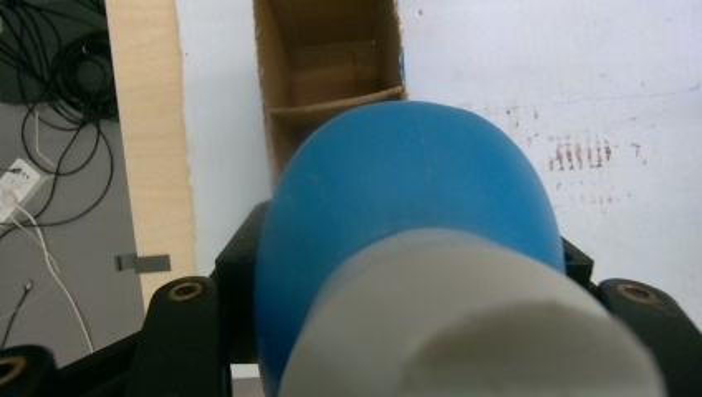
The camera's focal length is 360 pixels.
true distance the point at (149, 25) to the point at (80, 263) = 39.2 in
range to the point at (565, 222) = 15.9 in
lens-to-point at (684, 146) distance = 15.8 in
